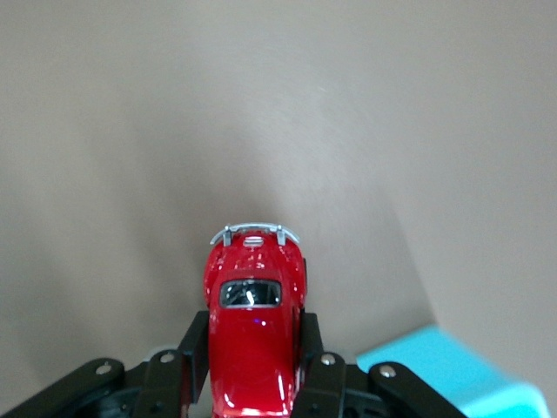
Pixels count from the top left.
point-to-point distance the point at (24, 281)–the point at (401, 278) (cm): 31.1
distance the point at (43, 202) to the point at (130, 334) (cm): 12.8
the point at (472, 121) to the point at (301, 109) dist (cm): 14.0
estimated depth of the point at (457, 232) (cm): 28.1
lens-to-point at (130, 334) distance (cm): 28.0
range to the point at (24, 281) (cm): 27.1
